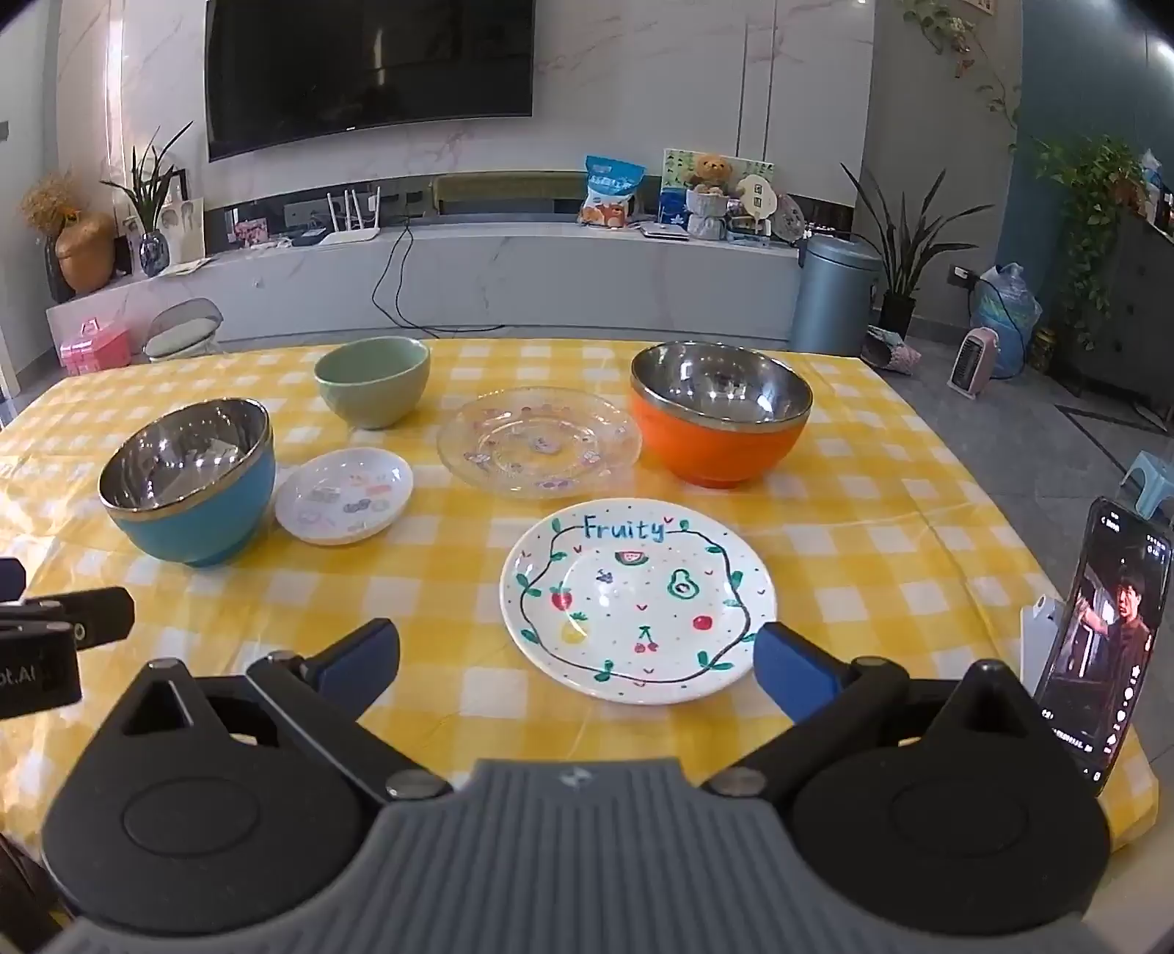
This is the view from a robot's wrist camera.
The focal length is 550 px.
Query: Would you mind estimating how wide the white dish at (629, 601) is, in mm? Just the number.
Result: 146
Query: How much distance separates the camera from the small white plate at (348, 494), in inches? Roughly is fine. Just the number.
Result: 14
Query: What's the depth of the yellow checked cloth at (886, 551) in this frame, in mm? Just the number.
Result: 331
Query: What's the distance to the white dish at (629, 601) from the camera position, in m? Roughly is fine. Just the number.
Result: 0.29
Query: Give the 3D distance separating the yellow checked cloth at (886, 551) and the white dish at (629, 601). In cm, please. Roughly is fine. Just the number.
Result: 19
